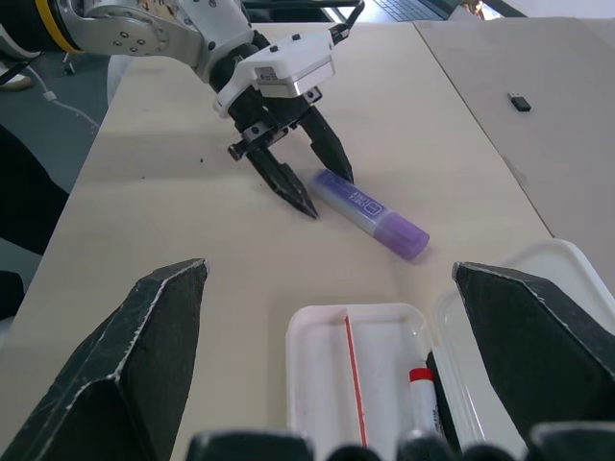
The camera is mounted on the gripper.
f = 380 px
How far does the surface at 458,420 lie from the point of view of this shot? No need to be exact.
0.20m

Is the surface at 507,309 more distant from the camera than 0.037m?
yes

i need the depth for the surface at 424,389
No need to be exact.
0.21m

For the surface at 124,104 and the surface at 192,175, whose distance to the camera is larger?
the surface at 124,104

